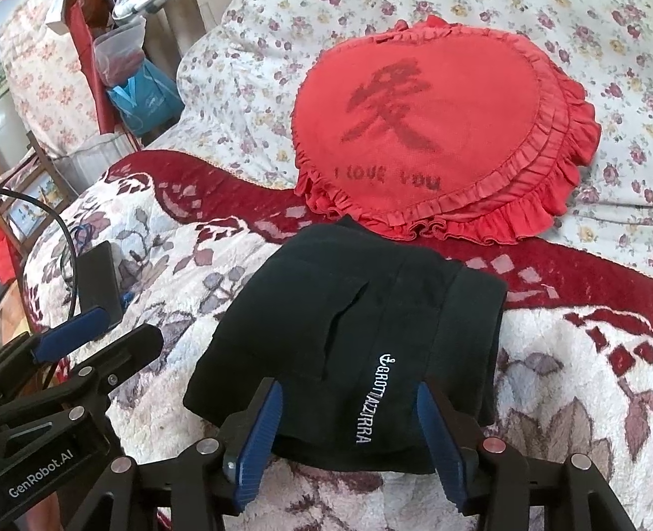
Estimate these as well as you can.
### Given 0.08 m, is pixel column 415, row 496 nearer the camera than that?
nope

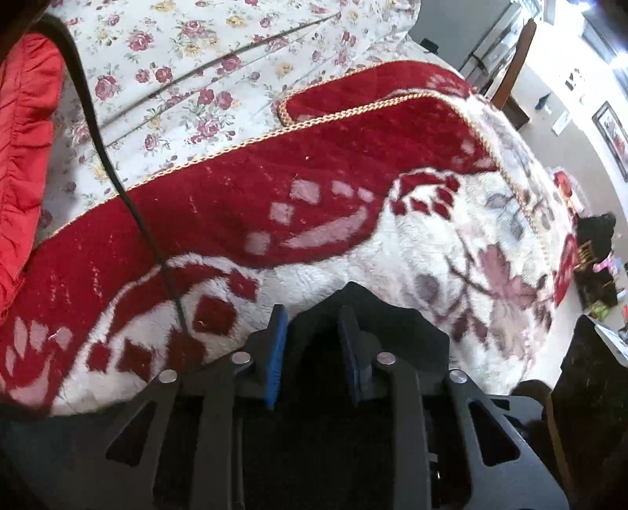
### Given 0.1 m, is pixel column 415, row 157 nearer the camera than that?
nope

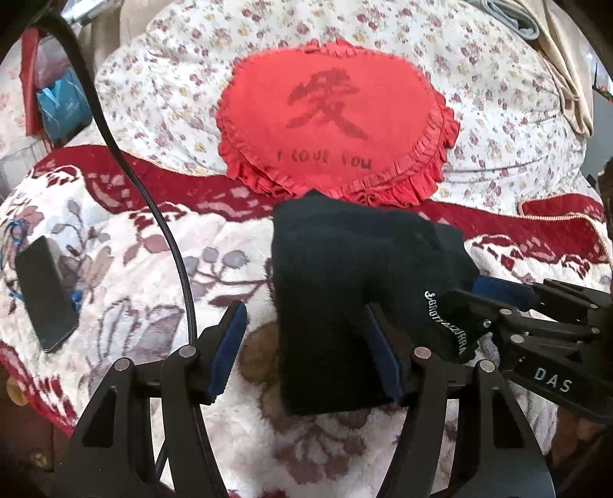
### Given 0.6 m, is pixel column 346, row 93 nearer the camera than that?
yep

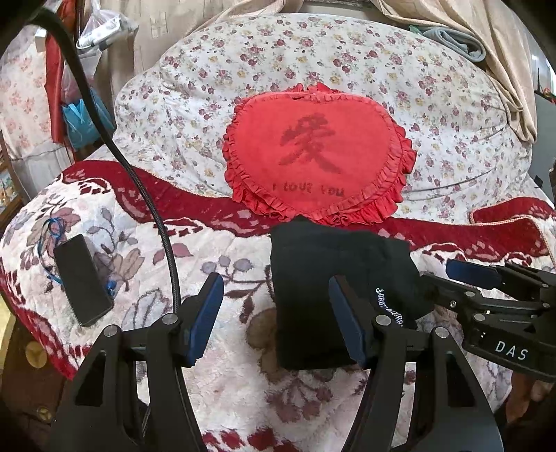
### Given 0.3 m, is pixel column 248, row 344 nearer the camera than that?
yep

